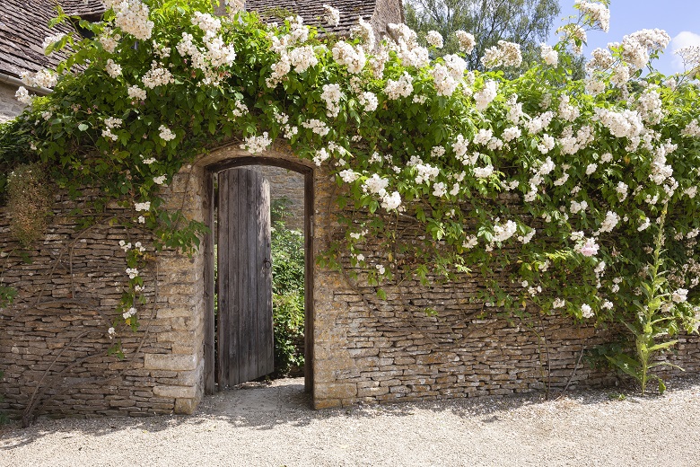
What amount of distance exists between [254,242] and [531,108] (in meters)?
3.33

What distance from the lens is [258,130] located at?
441 centimetres

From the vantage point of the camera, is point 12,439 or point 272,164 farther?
point 272,164

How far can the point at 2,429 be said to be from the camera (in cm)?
422

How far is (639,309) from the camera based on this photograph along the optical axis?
4.98m

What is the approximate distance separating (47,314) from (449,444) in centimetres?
354

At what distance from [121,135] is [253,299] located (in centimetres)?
254

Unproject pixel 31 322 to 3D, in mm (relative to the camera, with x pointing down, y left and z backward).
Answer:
(778, 2773, -4520)

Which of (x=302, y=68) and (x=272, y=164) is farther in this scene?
(x=272, y=164)

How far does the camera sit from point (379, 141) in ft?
15.1

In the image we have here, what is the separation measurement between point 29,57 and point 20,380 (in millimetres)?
4018

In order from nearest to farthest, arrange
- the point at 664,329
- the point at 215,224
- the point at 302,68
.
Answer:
the point at 302,68
the point at 664,329
the point at 215,224

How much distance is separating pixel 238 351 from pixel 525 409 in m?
3.04

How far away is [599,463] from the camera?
3.53 m

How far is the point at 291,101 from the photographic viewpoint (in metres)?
4.31

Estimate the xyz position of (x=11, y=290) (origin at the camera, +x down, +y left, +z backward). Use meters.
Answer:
(0.49, 2.89, -4.42)

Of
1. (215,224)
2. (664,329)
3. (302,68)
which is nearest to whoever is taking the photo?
(302,68)

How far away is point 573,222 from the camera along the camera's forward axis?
196 inches

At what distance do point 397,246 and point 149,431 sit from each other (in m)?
2.55

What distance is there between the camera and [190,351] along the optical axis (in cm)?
446

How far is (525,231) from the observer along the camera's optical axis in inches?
181

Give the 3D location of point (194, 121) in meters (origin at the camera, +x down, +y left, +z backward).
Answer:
(-0.91, 1.26, -4.21)

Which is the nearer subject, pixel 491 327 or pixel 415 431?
pixel 415 431
